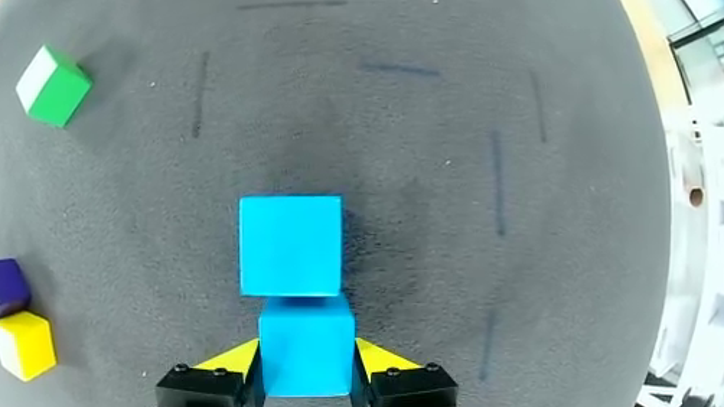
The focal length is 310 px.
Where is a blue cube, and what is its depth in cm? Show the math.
Location: (287, 234)
Endpoints: (240, 246), (341, 246)
Size in the image = 341 - 240 = 101 px
Actual size ~ 2.9 cm
Distance = focal length * actual size / size in the image = 310 * 2.9 / 101 = 8.9 cm
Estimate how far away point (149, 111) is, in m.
0.116
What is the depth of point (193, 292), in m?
0.118
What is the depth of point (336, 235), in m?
0.087
